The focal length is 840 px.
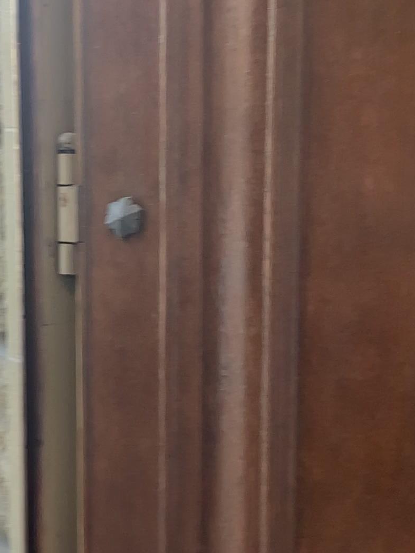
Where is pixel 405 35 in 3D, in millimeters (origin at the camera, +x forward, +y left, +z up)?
(1136, -262, 321)

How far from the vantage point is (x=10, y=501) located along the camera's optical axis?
6.61 feet

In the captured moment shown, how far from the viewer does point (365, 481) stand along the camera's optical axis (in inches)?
48.2

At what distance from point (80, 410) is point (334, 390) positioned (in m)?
0.41

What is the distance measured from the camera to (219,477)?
4.26ft

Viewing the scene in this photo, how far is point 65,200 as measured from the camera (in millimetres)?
1340

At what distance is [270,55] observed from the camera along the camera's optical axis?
1168mm

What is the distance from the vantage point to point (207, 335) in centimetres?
128

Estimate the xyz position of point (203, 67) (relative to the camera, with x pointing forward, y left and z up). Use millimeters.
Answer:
(1236, 6, 308)

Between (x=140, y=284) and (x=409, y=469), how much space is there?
47cm

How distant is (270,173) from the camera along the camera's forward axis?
3.90 ft

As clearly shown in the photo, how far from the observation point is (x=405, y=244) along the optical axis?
117 centimetres

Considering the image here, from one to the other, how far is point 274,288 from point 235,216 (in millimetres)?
118

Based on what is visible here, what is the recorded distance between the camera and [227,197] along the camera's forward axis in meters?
1.24

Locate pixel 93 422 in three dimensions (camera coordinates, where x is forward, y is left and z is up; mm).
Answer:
(1342, 183, -233)
